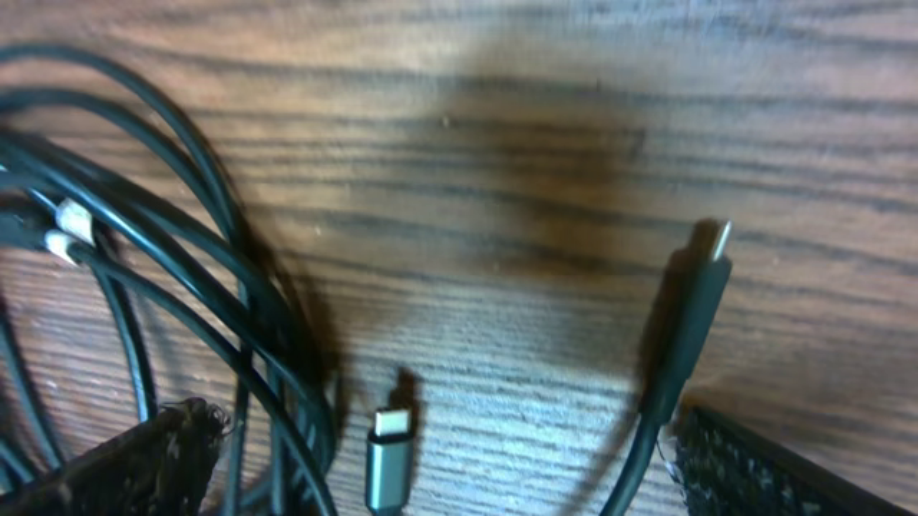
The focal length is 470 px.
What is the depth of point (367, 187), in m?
0.10
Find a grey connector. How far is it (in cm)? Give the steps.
Pixel: (390, 439)
Edges: (368, 460), (412, 462)
Size in pixels = sqrt((412 - 368)^2 + (462 - 460)^2) = 44 px
True size ≈ 1.1 cm
Depth = focal length * true size / size in pixels = 470 * 1.1 / 44 = 11.8 cm
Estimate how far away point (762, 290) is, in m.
0.09
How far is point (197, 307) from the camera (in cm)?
11.8
